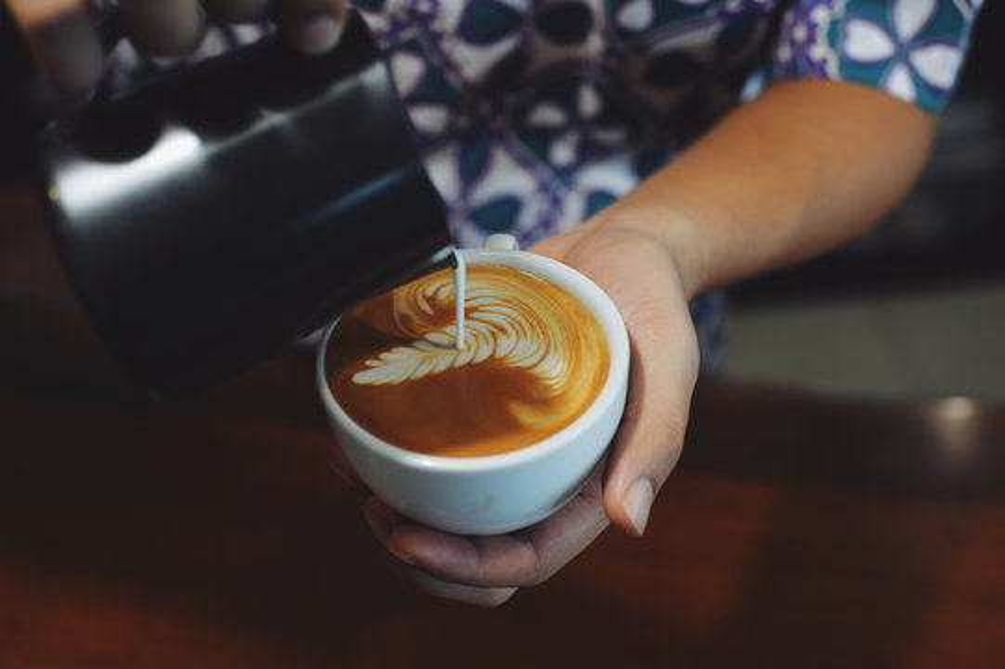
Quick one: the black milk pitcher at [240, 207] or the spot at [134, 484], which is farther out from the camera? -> the spot at [134, 484]
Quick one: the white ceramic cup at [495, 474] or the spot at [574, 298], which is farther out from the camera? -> the spot at [574, 298]
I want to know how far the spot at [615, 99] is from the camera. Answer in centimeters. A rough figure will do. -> ~62 cm
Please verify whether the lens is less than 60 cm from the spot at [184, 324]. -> yep
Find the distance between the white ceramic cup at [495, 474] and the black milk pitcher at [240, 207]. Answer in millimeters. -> ~114 mm
